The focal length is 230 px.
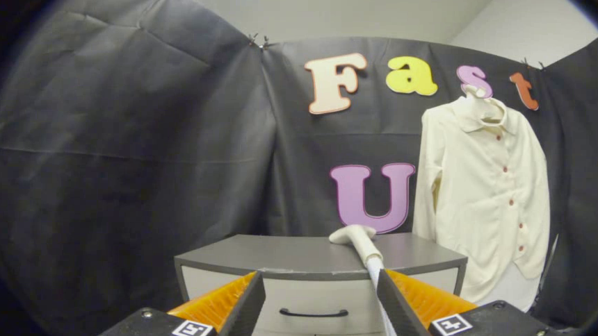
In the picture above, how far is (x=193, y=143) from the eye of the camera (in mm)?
609

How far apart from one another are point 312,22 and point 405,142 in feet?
6.785

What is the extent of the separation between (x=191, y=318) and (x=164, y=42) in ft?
2.400

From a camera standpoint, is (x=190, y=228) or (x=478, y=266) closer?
(x=478, y=266)

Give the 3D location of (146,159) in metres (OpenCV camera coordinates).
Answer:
(-0.374, -0.031, 0.469)

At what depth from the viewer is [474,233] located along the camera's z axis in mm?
392

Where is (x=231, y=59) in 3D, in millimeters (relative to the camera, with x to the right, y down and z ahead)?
(-281, -494, 787)

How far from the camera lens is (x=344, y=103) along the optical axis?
0.896 metres

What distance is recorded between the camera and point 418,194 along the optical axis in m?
0.533

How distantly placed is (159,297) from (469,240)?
79.3cm

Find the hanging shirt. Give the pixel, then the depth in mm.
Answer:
(486,192), 417 mm

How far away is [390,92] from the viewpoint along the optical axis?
0.876 m

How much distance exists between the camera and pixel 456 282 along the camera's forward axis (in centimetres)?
26.8

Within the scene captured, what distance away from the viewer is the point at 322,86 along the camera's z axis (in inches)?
36.45

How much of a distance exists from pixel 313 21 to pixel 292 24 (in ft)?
0.735

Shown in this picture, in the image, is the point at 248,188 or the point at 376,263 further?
the point at 248,188

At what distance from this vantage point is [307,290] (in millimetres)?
308

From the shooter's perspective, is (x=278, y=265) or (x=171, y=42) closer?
(x=278, y=265)
